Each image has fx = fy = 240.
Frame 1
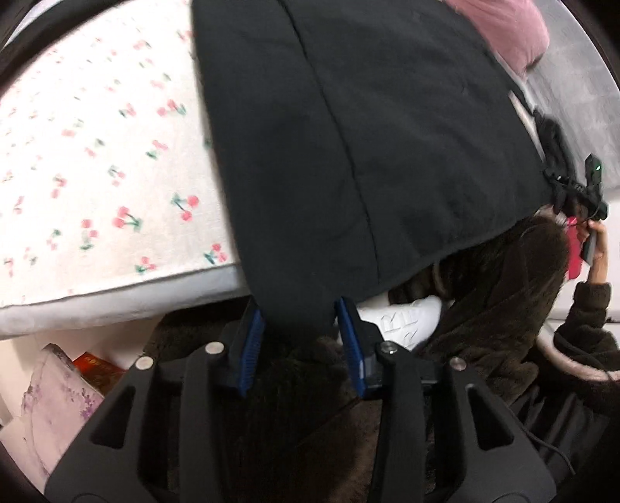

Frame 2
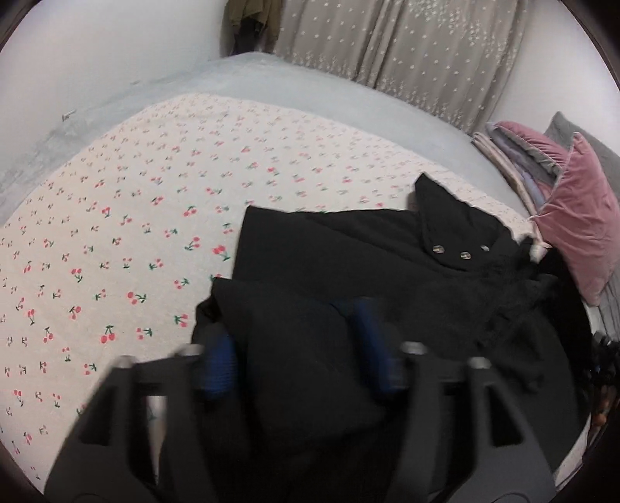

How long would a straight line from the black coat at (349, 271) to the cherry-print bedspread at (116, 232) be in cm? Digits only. 22.4
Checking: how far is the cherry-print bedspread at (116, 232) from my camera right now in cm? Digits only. 17.8
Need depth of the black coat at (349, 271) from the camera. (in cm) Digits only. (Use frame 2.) 19.7
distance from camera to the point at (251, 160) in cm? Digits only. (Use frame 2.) 30.4
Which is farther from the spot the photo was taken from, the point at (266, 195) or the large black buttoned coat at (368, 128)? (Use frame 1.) large black buttoned coat at (368, 128)
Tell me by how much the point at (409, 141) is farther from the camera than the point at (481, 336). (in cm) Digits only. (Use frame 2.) 37.6
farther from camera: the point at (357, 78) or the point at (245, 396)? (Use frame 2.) point at (357, 78)
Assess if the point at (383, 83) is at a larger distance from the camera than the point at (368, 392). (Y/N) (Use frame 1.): Y
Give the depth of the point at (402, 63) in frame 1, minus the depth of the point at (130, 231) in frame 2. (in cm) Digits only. -3.6
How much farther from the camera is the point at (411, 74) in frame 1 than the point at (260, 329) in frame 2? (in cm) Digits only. 5.5
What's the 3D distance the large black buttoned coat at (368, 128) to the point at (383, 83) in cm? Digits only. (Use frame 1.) 5.5
